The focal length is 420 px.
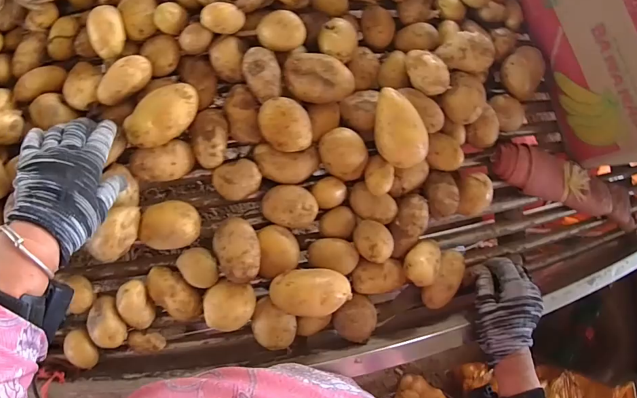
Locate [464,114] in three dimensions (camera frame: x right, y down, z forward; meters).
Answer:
(0.168, -0.092, 0.444)

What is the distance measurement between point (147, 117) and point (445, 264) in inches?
13.77

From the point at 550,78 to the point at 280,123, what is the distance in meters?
0.421

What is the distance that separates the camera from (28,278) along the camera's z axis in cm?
24.9

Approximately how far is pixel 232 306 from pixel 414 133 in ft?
0.805

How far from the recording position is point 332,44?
413 mm

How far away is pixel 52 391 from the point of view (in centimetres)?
33.3

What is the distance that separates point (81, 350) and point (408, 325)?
14.19 inches

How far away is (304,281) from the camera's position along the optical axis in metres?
0.379

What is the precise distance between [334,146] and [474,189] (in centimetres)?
17.7

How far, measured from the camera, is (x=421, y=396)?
122.4cm

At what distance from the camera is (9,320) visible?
230 mm

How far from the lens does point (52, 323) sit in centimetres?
29.8

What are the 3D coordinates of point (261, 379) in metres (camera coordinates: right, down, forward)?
(-0.038, 0.135, 0.288)

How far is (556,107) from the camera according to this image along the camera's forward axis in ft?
1.742

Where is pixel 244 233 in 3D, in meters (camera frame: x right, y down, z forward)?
(-0.071, 0.033, 0.394)

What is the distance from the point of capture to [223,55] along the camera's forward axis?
396mm

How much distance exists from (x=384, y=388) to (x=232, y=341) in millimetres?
1068
